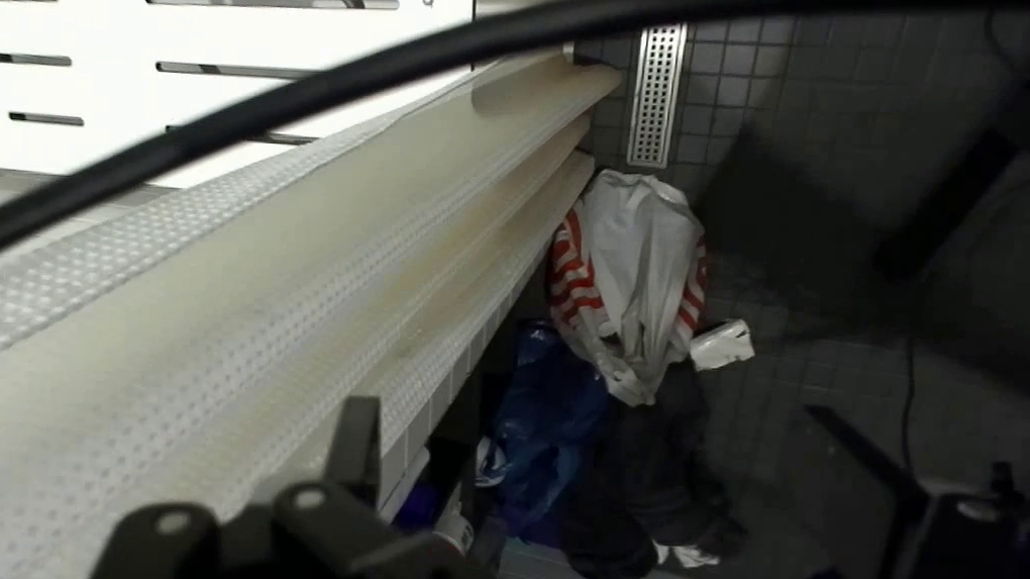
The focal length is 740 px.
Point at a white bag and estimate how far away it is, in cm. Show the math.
Pixel: (625, 267)
Opposite edges: (578, 353), (686, 200)
Size in the image = √((686 − 578)² + (353 − 200)²) = 187 px
Real size ≈ 39.3 cm
Depth = focal length × real size / size in the image = 740 × 39.3 / 187 = 155.5 cm
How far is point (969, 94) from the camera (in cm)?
132.6
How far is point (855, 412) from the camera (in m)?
1.670
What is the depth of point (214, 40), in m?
1.095
